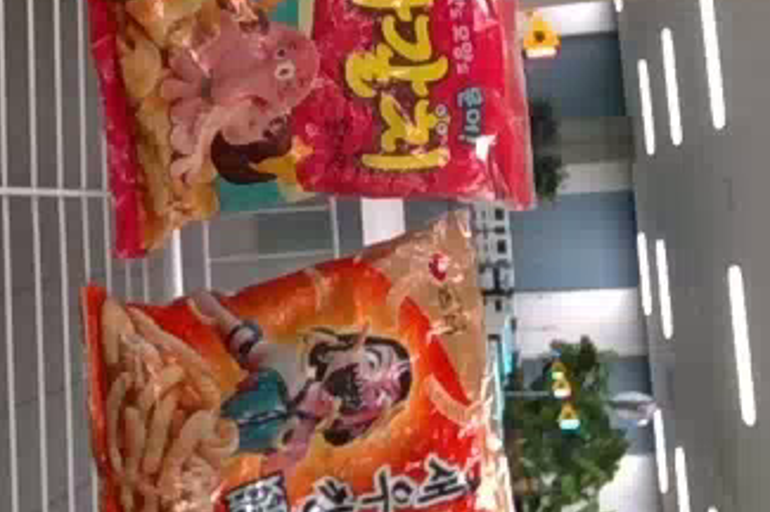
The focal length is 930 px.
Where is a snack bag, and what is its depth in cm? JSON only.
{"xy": [287, 62], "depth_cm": 45.6}
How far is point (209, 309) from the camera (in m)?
0.460
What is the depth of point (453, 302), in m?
0.476
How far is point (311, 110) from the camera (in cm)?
46.1
